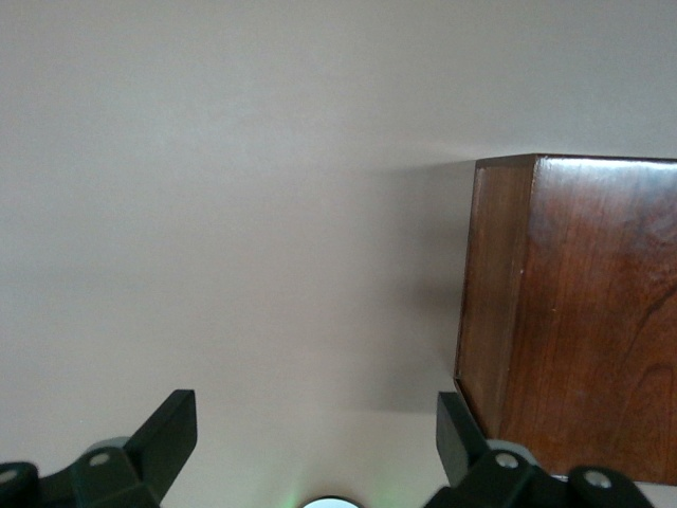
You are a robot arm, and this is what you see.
Of pixel (441, 474) and the box at (571, 318), the one sitting further away is pixel (441, 474).
Of pixel (434, 200) and pixel (511, 220), the shallower in depth is pixel (511, 220).
The distance from the camera to pixel (89, 237) is 64 cm.
Out of pixel (284, 89) and pixel (33, 376), the one further from the camera is pixel (33, 376).
In this image, the depth of pixel (71, 72) is roughly 59 cm.
From pixel (71, 72) to the box at (571, 318) it is 73 cm.
